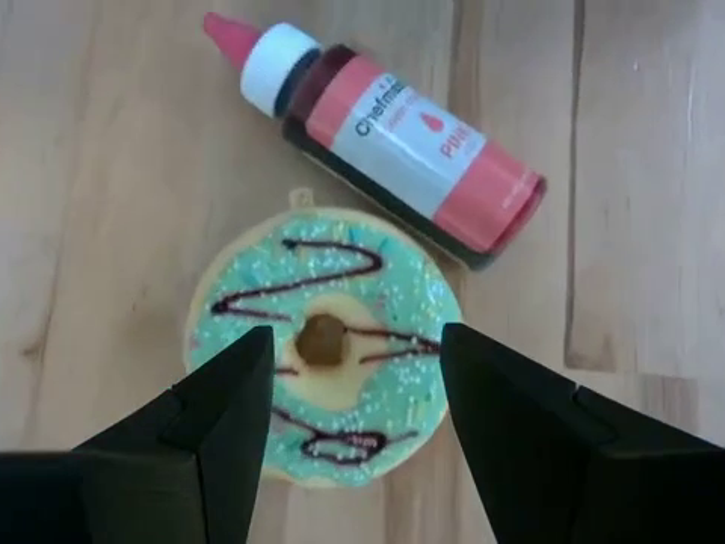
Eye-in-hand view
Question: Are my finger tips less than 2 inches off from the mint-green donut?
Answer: Yep

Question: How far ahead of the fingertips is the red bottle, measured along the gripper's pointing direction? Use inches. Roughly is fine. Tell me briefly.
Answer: Close to 2 inches.

